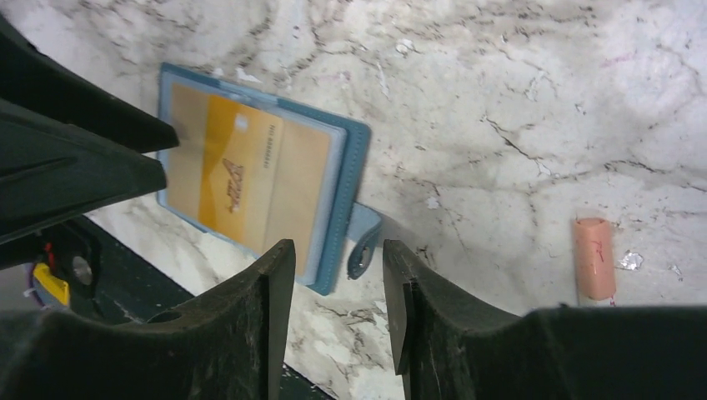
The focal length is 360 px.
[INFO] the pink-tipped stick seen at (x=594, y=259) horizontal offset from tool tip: 0.098m right.
